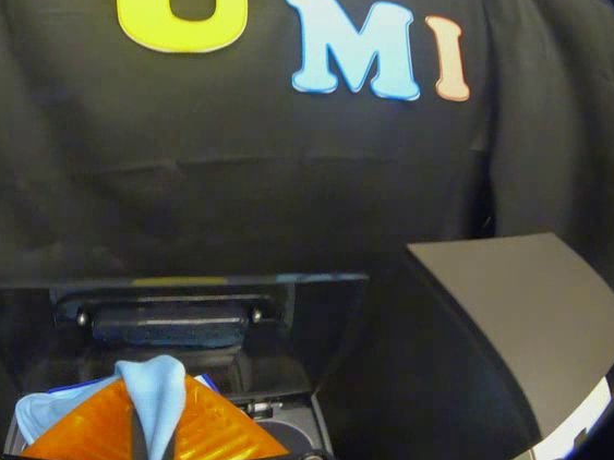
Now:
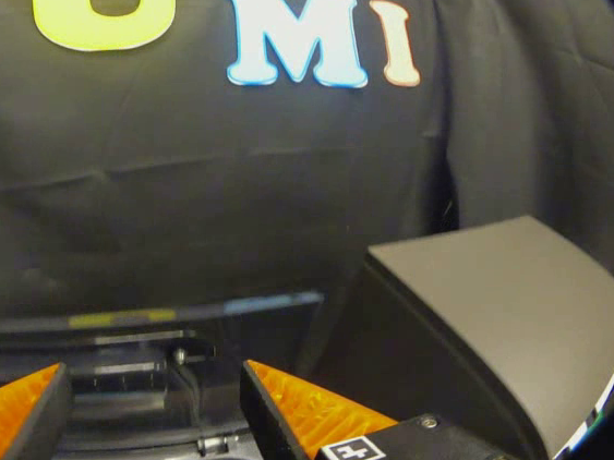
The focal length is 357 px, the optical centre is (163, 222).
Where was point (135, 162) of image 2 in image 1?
[205, 156]
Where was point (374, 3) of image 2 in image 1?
[430, 20]
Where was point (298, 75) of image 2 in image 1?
[356, 86]
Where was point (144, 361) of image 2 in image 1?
[230, 316]
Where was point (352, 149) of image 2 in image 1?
[401, 157]
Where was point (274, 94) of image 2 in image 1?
[333, 102]
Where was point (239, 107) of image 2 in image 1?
[301, 112]
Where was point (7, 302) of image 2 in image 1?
[73, 276]
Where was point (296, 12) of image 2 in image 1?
[357, 26]
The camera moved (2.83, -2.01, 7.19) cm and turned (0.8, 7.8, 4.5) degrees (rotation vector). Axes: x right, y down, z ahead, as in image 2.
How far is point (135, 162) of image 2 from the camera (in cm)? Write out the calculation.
Same point in image 1: (205, 156)
Lens distortion: too large to triangulate
Depth ≈ 69.6 cm
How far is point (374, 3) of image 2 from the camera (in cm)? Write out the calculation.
Same point in image 1: (430, 20)
Lens distortion: too large to triangulate
Depth ≈ 64.7 cm
